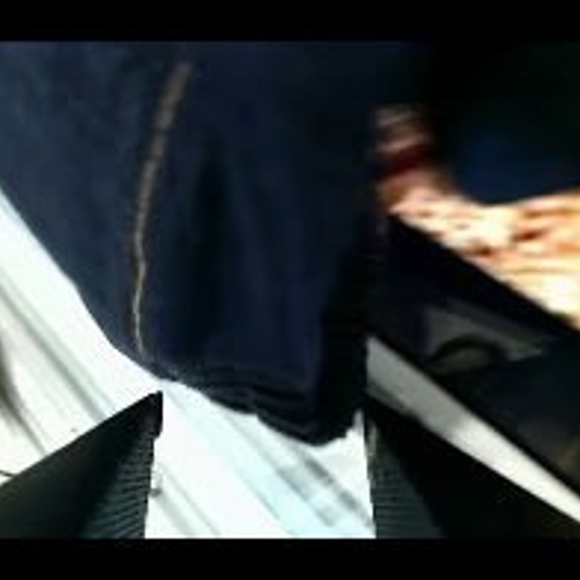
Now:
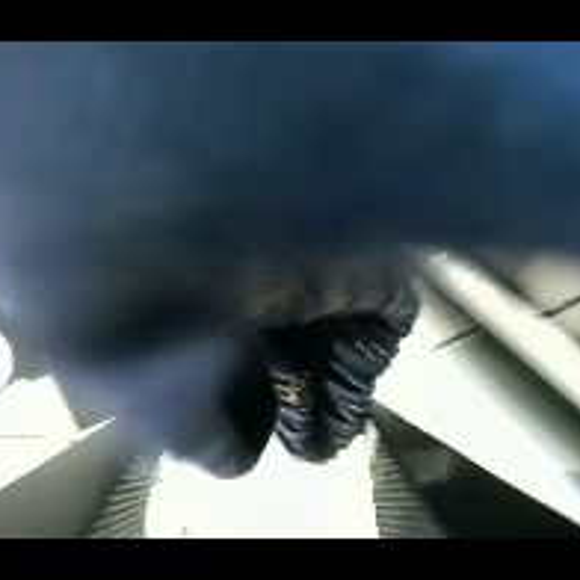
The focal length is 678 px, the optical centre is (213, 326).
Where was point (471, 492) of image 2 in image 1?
on the gripper
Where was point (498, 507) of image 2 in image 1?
on the gripper
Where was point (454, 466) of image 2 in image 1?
on the gripper
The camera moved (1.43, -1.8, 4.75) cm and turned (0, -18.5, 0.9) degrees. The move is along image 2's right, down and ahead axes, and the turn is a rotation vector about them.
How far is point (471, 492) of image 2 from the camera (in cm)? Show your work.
Match in image 1: it moves with the camera, so can't triangulate
Depth ≈ 12.1 cm
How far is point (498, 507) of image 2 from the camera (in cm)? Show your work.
Match in image 1: it moves with the camera, so can't triangulate
Depth ≈ 11.5 cm
